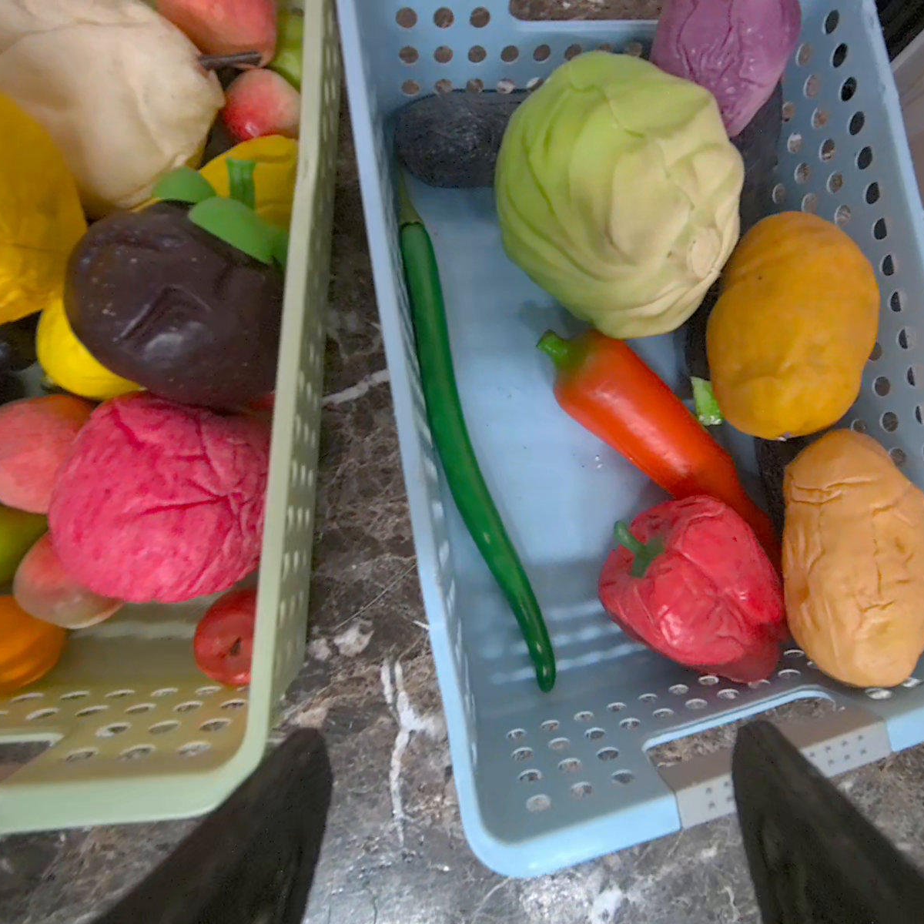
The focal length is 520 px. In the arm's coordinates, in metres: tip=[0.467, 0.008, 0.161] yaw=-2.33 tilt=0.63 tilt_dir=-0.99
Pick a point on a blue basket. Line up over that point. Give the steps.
Blue basket: at (593, 833)
Where the gripper would land: (476, 626)
Error right in the picture ≈ 0.031 m
Error up in the picture ≈ -0.047 m
Picture right, in the arm's axes = (cos(yaw), sin(yaw)) = (cos(-2.33), sin(-2.33)) = (-0.688, -0.725)
Picture up, in the arm's axes = (-sin(yaw), cos(yaw)) = (0.725, -0.688)
Move = error right · picture right + error up · picture up = 0.031 · (-0.688, -0.725) + (-0.047) · (0.725, -0.688) = (-0.055, 0.010) m
Target = tip + move = (0.467, 0.008) + (-0.055, 0.010) = (0.412, 0.018) m
Length of the move = √((-0.055)² + 0.010²) = 0.056 m
Lined up before moving (within 0.02 m)? 0.056 ≥ 0.02, so no
